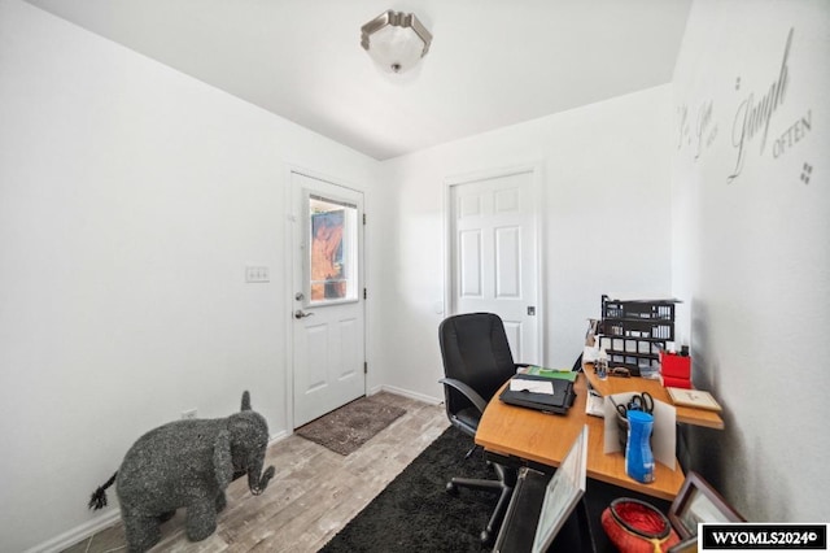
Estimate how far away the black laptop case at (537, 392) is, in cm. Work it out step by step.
Edge pixels: (505, 385), (574, 398)
Physical size ≈ 29.8 cm
Apparent size = √((574 - 505)² + (398 - 385)²) = 70 px
Focal length ≈ 310 px
Distance = focal length · physical size / apparent size = 310 · 29.8 / 70 = 132.0 cm
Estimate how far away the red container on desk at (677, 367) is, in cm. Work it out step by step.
Edge pixels: (659, 365), (691, 365)
Physical size ≈ 12.4 cm
Apparent size = 691 - 659 = 32 px
Distance = focal length · physical size / apparent size = 310 · 12.4 / 32 = 120.1 cm
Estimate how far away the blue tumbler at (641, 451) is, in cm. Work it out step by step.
Edge pixels: (640, 409), (640, 483)
Physical size ≈ 20.2 cm
Apparent size = 483 - 409 = 74 px
Distance = focal length · physical size / apparent size = 310 · 20.2 / 74 = 84.6 cm
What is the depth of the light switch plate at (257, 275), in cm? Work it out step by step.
Edge pixels: (244, 274), (269, 274)
Physical size ≈ 18.8 cm
Apparent size = 269 - 244 = 25 px
Distance = focal length · physical size / apparent size = 310 · 18.8 / 25 = 233.1 cm
